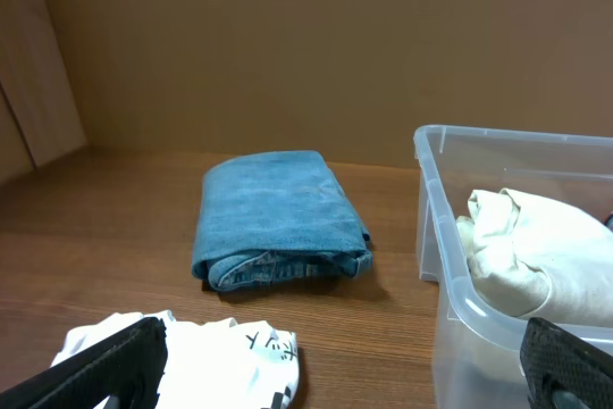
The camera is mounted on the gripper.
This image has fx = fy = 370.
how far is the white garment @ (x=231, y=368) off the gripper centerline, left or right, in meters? Relative to the jaws, the side-to-side position of the white garment @ (x=231, y=368) is 0.077 m left.
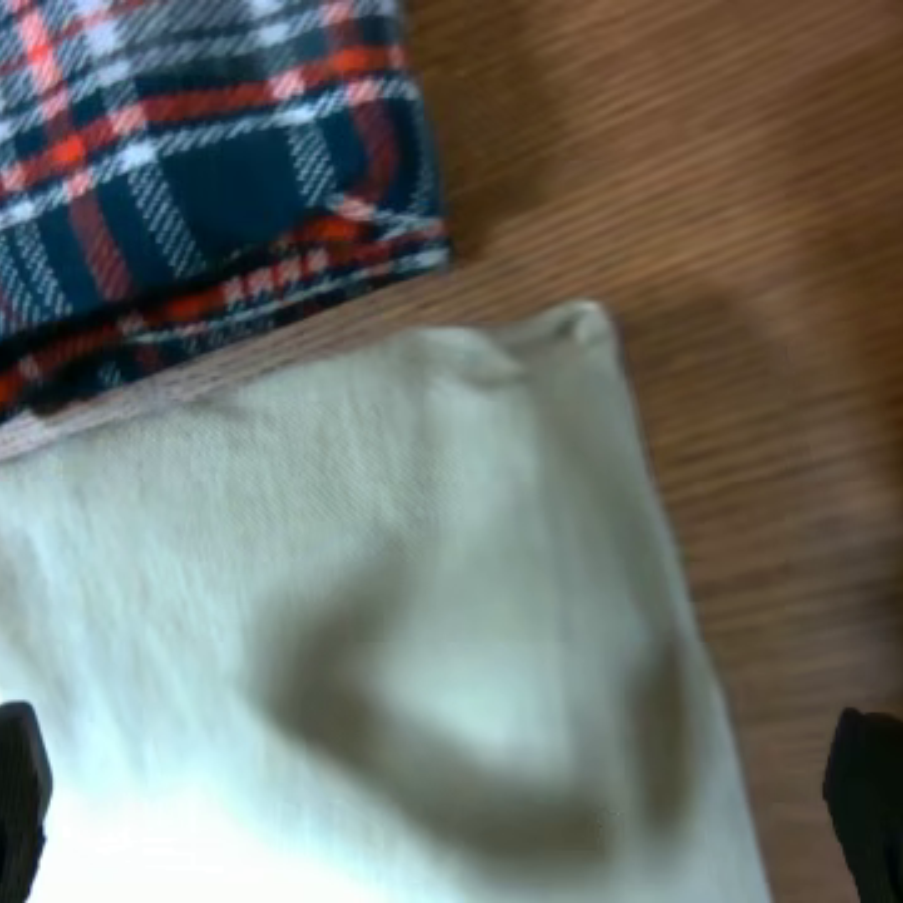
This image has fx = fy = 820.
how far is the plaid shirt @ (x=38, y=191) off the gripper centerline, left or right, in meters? Relative to the jaws, the side-to-side position of the plaid shirt @ (x=38, y=191) is 0.069 m left.
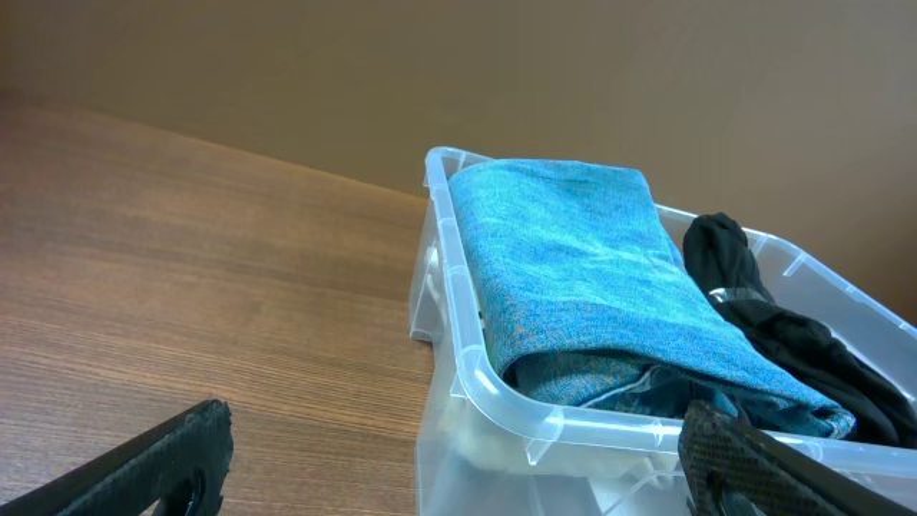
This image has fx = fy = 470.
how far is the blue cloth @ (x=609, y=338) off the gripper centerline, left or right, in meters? Relative to the jaws, the side-to-side position of the blue cloth @ (x=609, y=338) is 0.069 m right.
